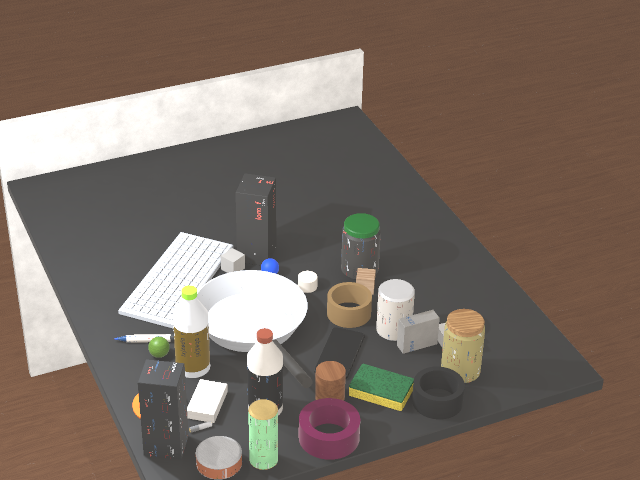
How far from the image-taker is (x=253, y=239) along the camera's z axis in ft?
9.78

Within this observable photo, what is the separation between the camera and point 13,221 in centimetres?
333.9

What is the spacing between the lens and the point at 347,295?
290.8 centimetres

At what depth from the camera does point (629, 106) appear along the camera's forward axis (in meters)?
4.82

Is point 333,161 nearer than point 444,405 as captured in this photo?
No

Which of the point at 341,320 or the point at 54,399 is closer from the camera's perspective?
the point at 341,320

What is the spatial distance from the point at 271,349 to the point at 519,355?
0.55m

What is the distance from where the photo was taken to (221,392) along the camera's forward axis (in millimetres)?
2654

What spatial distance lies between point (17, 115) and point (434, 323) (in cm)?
238.8

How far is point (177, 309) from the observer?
8.692ft

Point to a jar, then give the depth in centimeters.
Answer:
[360,244], 291.8 centimeters

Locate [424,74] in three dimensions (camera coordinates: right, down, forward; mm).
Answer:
(381, -603, 4981)

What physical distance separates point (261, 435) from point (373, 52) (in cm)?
286.4

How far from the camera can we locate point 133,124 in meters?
3.33

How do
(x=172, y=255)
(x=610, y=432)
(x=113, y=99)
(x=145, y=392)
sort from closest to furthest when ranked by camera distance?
(x=145, y=392) < (x=172, y=255) < (x=113, y=99) < (x=610, y=432)

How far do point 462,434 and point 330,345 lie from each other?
82.3cm

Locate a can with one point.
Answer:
[218,457]

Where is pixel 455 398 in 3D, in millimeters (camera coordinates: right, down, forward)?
(259, 303, 2615)

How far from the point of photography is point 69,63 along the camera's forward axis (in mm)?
5003
